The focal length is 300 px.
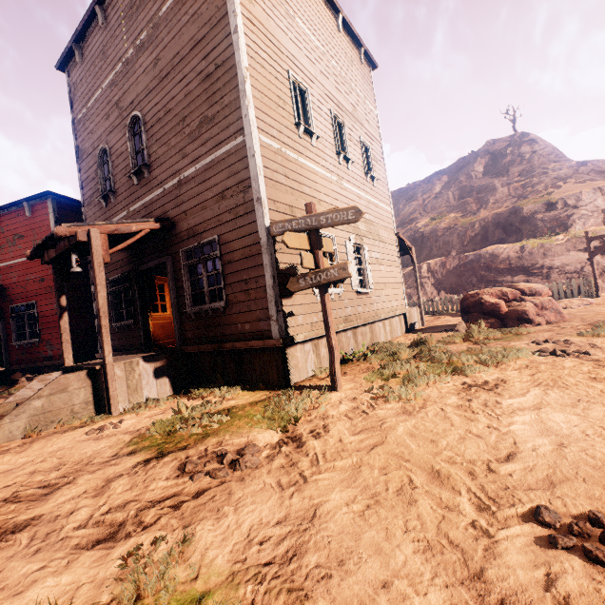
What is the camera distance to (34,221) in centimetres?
1146

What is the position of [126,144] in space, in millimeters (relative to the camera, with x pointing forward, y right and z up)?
(8614, -4997, 4482)

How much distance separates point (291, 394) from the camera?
4.67 meters

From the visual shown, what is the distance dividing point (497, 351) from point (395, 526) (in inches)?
209

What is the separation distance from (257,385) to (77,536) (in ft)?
13.0

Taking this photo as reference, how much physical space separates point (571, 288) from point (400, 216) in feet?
92.7

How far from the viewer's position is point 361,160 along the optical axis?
34.0 feet

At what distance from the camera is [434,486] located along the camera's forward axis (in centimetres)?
242

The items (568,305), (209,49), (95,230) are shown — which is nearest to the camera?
(95,230)

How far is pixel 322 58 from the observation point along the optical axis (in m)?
8.86

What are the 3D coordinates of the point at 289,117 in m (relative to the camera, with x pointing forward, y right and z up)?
(7.03, -0.29, 4.27)

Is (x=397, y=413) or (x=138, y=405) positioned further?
(x=138, y=405)

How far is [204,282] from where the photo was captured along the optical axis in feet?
22.9

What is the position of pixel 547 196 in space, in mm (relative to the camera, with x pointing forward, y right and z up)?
(24028, 19296, 8334)

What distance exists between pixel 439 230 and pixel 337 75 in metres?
21.8

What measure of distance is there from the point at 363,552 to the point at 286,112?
7.81 metres

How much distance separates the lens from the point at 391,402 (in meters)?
4.10

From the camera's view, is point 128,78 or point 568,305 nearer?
point 128,78

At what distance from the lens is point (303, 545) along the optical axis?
203 centimetres

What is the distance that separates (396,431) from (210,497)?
6.42 ft

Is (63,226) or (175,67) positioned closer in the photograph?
(63,226)

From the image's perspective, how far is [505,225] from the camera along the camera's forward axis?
2325 cm

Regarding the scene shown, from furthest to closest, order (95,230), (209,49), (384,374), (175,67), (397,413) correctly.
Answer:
(175,67), (209,49), (95,230), (384,374), (397,413)
